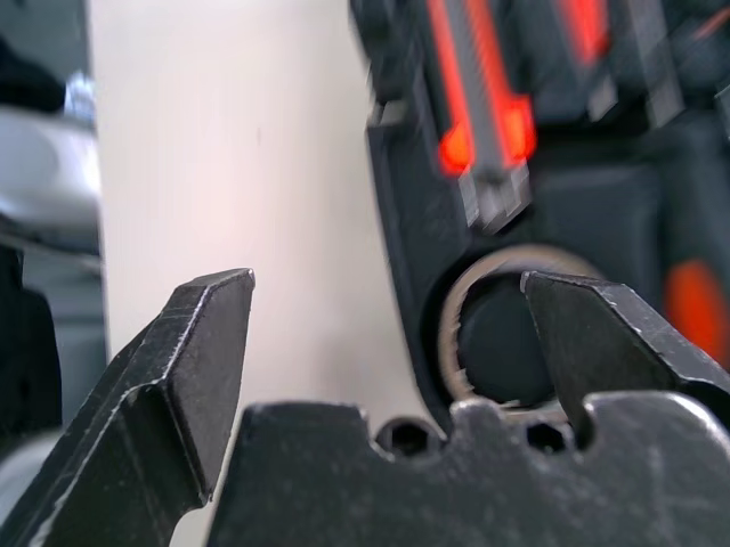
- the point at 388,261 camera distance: 0.13m
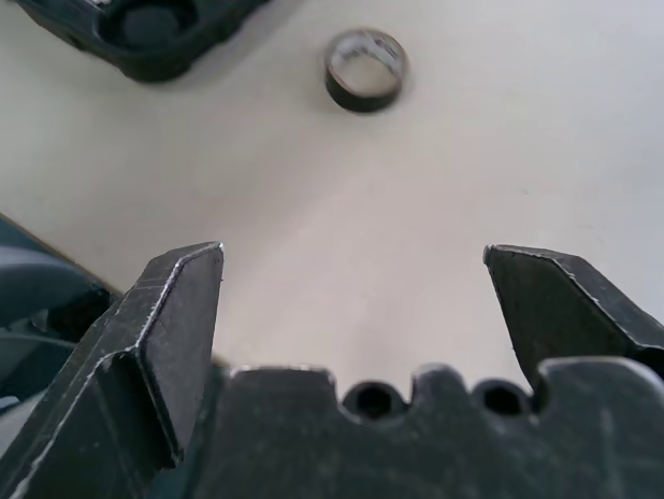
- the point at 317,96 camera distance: 0.24m
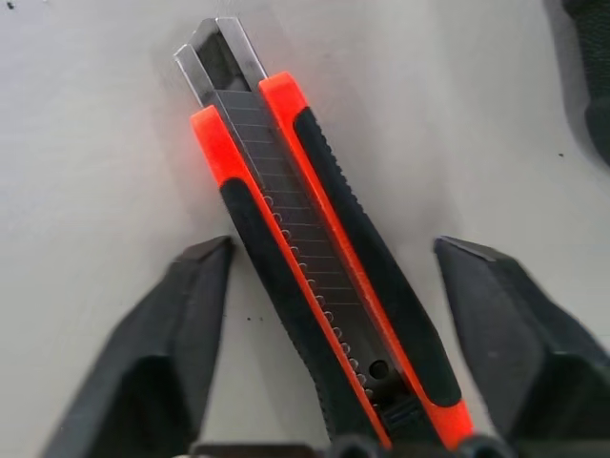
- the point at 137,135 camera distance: 0.09m
